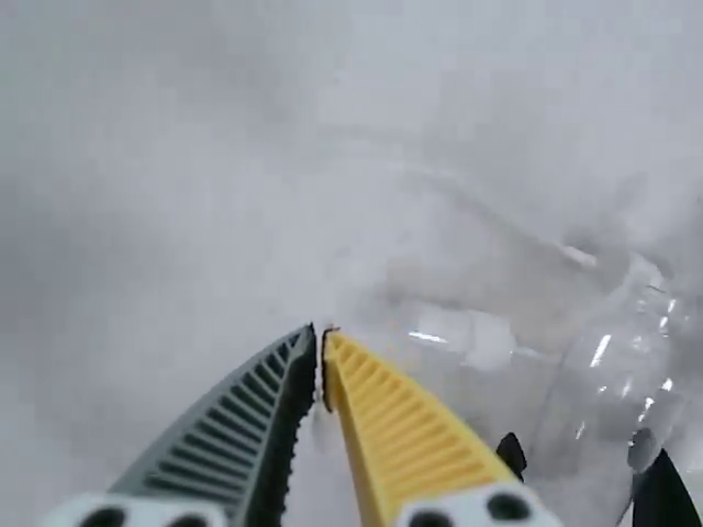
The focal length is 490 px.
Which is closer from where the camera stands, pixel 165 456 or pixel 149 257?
pixel 165 456

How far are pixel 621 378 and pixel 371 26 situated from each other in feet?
0.56

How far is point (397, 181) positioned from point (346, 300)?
0.165 feet

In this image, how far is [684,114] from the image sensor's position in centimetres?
18.1

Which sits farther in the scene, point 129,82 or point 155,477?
point 129,82

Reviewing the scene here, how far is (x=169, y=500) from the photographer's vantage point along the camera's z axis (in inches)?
3.02

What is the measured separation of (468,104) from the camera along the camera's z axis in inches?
7.00

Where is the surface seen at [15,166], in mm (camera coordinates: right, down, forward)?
(-121, -36, 178)

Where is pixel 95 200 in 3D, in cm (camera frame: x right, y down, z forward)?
(-9.5, -2.4, 18.3)

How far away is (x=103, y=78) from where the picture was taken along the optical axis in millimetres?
172

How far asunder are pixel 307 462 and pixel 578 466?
115 mm

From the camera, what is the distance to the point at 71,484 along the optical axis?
213mm

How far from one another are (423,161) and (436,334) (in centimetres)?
6.9

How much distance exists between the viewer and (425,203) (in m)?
0.19

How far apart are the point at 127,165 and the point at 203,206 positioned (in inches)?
1.18

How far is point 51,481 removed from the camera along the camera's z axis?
8.35 inches

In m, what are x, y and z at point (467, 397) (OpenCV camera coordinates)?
(0.048, 0.056, 0.209)

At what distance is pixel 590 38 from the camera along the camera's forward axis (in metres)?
0.17

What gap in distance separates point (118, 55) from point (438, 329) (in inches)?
6.07

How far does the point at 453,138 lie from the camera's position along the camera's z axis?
18.1 centimetres
